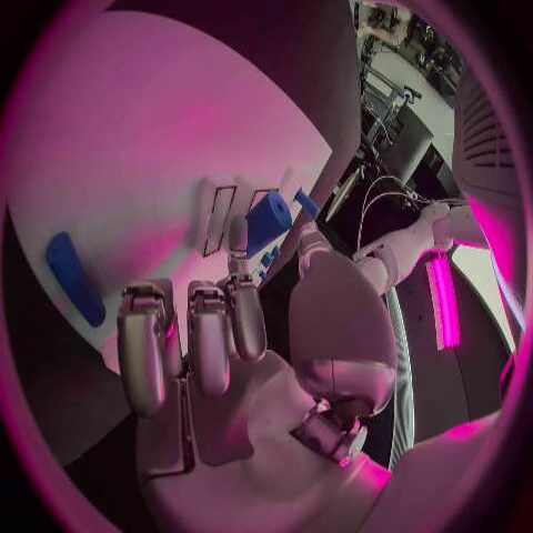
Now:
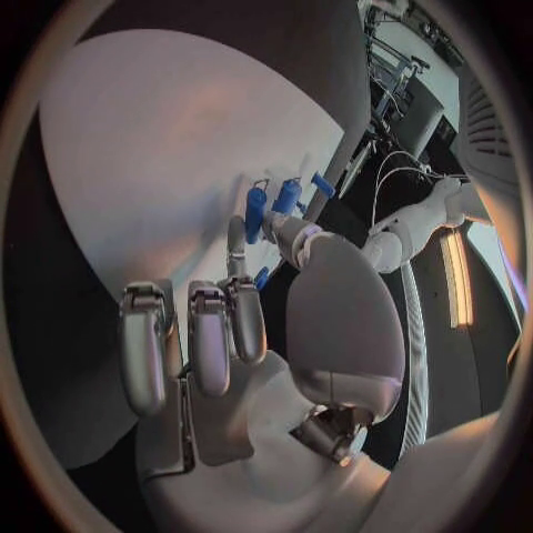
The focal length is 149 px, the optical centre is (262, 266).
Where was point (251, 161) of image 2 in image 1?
[221, 165]
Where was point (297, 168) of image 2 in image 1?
[278, 181]
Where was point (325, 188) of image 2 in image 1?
[311, 208]
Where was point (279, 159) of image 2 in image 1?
[256, 167]
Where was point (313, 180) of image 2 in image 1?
[297, 197]
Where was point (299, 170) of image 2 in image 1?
[280, 183]
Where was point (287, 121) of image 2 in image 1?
[266, 125]
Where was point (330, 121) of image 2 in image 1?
[317, 136]
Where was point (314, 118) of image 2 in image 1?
[300, 128]
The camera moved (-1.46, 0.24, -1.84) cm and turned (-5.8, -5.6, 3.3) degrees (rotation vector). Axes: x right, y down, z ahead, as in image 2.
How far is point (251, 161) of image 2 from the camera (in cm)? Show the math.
Match in image 1: (221, 165)
Lens distortion: too large to triangulate
Estimated depth ~ 11.1 cm
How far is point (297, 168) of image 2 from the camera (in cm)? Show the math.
Match in image 1: (278, 181)
Lens distortion: too large to triangulate
Estimated depth ~ 17.8 cm
